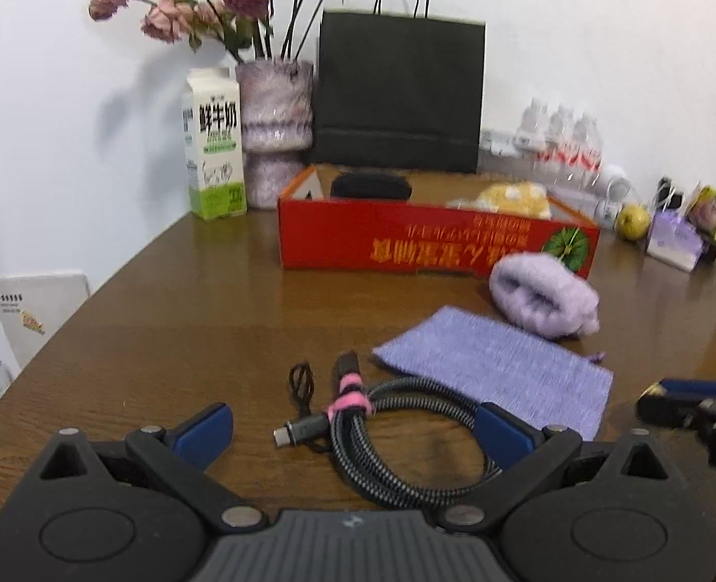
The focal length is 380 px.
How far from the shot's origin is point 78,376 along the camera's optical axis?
204mm

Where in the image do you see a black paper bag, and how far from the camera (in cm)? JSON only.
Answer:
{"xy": [399, 90], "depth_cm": 51.1}

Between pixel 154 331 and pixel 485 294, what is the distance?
0.922 feet

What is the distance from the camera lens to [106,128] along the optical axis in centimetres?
59.2

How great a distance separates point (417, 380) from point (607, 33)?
842 millimetres

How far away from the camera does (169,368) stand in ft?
0.726

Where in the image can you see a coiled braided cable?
[402,446]

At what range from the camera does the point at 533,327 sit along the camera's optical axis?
26.1cm

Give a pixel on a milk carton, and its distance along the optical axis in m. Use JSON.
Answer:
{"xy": [216, 146], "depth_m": 0.492}

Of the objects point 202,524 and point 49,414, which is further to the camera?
point 49,414

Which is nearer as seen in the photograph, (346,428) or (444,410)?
(346,428)

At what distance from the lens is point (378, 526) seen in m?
0.055

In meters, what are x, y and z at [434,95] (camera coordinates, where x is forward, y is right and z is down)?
(0.512, 0.115, -0.296)

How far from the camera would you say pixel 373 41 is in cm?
48.0

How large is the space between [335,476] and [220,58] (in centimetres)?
69.2

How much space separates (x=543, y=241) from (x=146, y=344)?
36.0cm

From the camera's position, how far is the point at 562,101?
60.7 centimetres

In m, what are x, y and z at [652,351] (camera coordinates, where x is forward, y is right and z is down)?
(0.252, 0.255, 0.048)

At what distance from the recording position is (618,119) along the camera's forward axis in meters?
0.614

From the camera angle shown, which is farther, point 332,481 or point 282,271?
point 282,271
